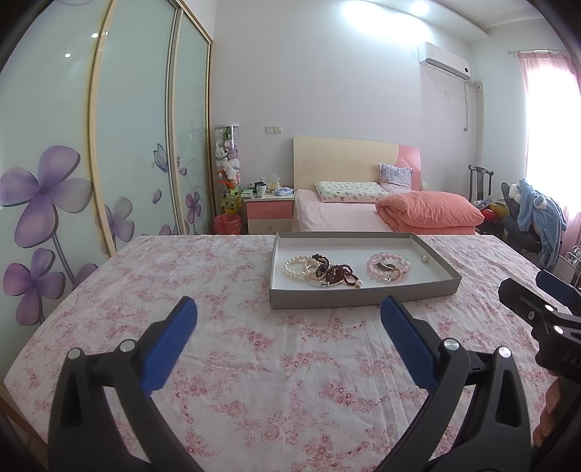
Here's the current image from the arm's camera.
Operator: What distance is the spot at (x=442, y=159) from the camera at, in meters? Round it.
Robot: ~2.27 meters.
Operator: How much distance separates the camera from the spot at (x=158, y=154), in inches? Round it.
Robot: ~48 inches.
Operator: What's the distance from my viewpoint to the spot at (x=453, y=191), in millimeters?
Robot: ~2439 millimeters.
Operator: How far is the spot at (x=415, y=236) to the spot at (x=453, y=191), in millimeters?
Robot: ~2853 millimeters.
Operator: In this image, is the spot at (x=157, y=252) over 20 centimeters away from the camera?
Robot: Yes.
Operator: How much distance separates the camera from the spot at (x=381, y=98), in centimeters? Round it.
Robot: ~200 centimeters.
